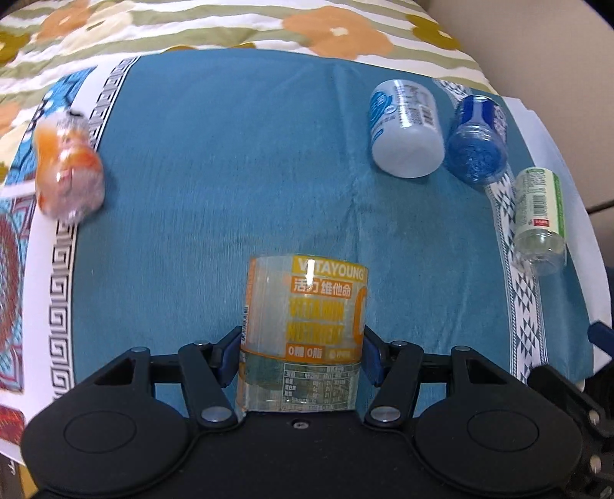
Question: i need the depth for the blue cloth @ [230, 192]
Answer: 0.213 metres.

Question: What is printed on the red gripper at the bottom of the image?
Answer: The gripper is black, not red.

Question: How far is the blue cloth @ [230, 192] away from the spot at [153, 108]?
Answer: 0.130 metres.

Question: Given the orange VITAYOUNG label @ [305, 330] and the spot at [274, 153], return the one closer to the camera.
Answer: The orange VITAYOUNG label @ [305, 330].

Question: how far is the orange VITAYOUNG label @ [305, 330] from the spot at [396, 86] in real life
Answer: 0.222 metres.

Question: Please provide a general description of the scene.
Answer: A black gripper is positioned around a container on a table covered with a blue cloth that has patterned borders. Several other small containers stand or lie near the left and right sides of the cloth. A striped fabric with floral shapes is visible beyond the far edge.

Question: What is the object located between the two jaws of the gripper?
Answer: It is a small bottle-like container with an orange and yellow label.

